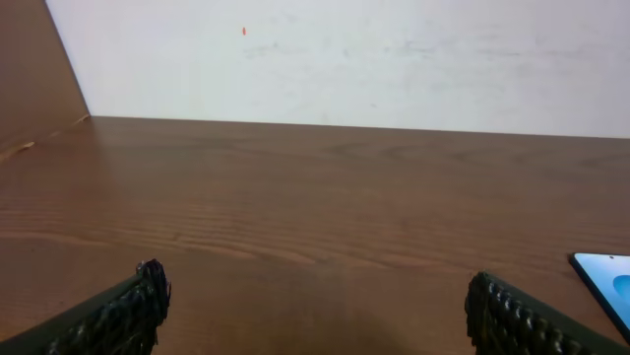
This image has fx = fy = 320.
[request] Report the distance the phone at pixel <602, 269> lies ahead of the fingertips along the gripper's heading.
[reply] approximately 16.5 cm
[request] Is the target, the phone at pixel <602, 269>, left or right of where the fingers are?
[reply] right
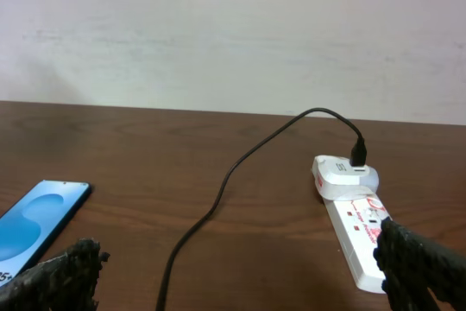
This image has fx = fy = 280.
[request] Report the distance the phone at pixel <11, 245> lies ahead of the fingertips along the gripper's heading.
[reply] approximately 14.2 cm
[request] Is the target, the phone at pixel <11, 245>, left or right of where the fingers are?
[reply] left
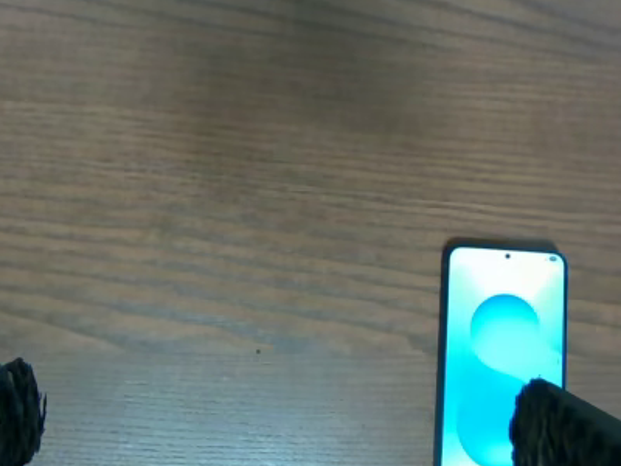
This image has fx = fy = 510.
[request] Report the distance the phone at pixel <502, 308> lies ahead of the fingertips along the gripper's heading.
[reply] approximately 17.7 cm
[request] Is the target, the phone at pixel <502, 308>, left or right of where the fingers are?
[reply] right
